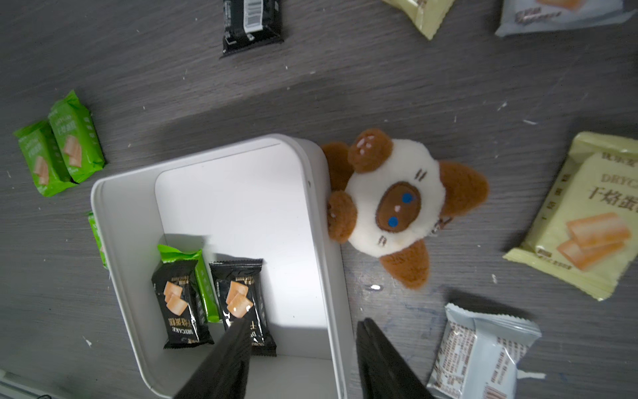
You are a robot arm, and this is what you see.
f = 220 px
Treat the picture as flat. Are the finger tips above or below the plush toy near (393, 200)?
The finger tips appear below the plush toy near (393, 200) in the picture.
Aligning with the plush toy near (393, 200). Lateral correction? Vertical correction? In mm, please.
48 millimetres right and 28 millimetres up to line up with the plush toy near (393, 200).
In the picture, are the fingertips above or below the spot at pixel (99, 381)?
In the picture, the fingertips are above the spot at pixel (99, 381).
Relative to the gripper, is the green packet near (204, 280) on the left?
yes
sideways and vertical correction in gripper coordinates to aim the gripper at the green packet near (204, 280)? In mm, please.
To center the green packet near (204, 280) on the tool axis, the gripper moves 104 millimetres left and 74 millimetres down.
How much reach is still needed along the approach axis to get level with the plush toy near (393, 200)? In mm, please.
The plush toy near (393, 200): 57 millimetres.
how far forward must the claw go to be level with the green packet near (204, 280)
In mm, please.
Something like 99 millimetres.
